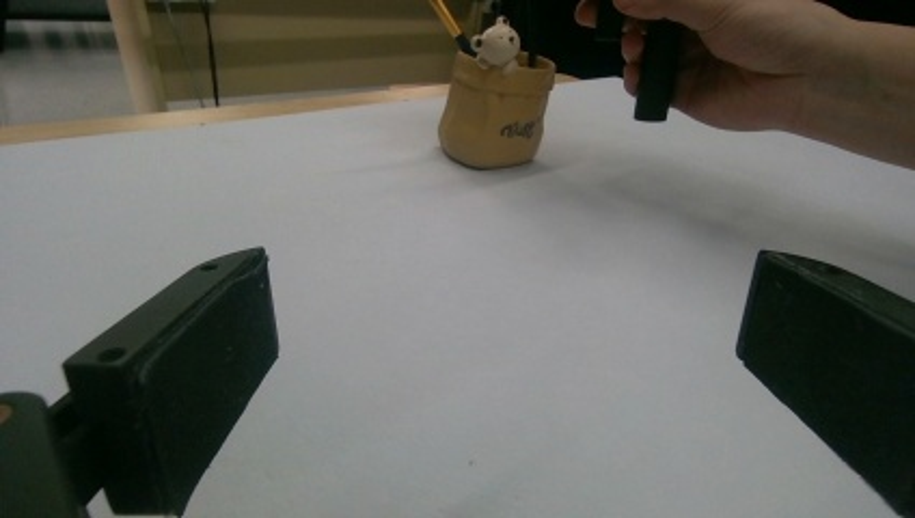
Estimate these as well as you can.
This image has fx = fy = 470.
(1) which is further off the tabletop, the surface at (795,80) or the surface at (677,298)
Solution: The surface at (795,80).
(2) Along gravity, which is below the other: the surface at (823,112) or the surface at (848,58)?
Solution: The surface at (823,112).
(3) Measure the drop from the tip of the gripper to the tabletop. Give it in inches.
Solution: 3 in.
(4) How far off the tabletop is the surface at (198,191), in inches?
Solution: 0 in.
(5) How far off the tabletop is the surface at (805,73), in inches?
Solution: 4 in.
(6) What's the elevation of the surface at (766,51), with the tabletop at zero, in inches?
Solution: 5 in.
